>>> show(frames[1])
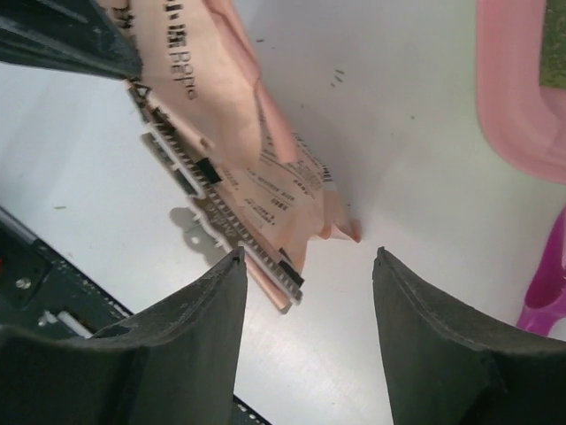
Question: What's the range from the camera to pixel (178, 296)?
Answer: Depth: 99 mm.

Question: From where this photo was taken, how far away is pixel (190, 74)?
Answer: Maybe 240 mm.

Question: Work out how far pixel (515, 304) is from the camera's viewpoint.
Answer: 356 mm, roughly.

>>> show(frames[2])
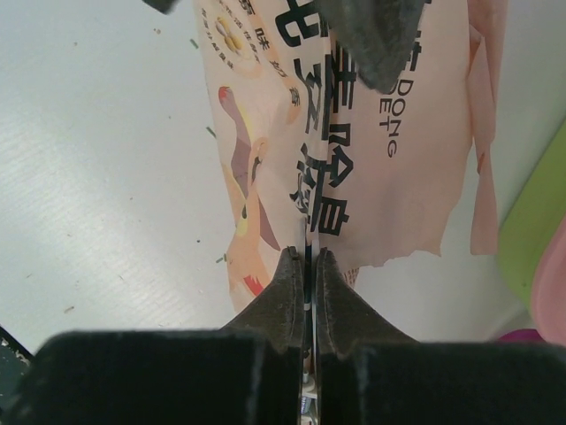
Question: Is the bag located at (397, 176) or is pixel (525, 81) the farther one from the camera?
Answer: Pixel (525, 81) sits farther back.

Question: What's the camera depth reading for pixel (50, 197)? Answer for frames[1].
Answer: The camera is 514 mm from pixel (50, 197).

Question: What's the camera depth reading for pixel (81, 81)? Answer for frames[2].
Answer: 274 mm.

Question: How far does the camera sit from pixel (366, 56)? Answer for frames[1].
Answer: About 412 mm from the camera.

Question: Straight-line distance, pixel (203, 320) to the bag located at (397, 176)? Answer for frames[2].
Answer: 234 mm or so.

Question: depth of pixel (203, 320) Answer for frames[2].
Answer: About 328 mm.

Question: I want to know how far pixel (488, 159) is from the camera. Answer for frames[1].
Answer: Somewhere near 371 mm.

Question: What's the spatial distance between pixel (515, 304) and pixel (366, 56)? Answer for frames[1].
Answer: Around 301 mm.

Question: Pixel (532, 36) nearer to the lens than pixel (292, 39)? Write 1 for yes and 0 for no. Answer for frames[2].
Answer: 0

